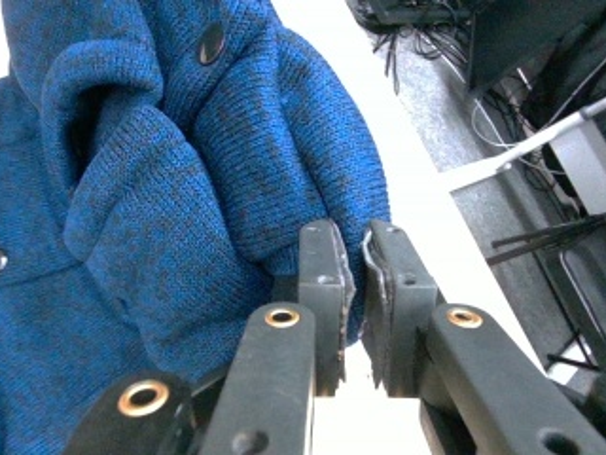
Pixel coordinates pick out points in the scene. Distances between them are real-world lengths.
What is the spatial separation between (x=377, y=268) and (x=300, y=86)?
62 mm

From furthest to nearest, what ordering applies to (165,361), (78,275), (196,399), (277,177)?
(78,275)
(165,361)
(277,177)
(196,399)

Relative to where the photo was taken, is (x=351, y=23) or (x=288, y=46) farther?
(x=351, y=23)

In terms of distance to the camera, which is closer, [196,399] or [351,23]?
[196,399]

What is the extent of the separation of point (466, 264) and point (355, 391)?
0.585ft

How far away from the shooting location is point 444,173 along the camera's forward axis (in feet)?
5.11

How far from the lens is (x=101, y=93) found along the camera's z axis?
120 mm

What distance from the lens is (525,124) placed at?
1953mm

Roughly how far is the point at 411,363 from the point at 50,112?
11.8 centimetres

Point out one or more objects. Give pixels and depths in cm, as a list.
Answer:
- garment (103,218): 11.4 cm

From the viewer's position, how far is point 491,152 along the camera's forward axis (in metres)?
1.77

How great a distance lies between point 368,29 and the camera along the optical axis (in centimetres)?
166.3

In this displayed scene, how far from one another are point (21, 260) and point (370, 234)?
181mm

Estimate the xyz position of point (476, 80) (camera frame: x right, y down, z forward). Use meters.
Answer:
(0.685, -0.580, 1.600)

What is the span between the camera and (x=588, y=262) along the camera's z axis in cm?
95.3

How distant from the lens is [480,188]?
5.411ft

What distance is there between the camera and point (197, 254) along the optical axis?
0.11 m

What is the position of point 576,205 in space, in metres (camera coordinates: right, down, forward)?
(1.287, -0.102, 1.888)
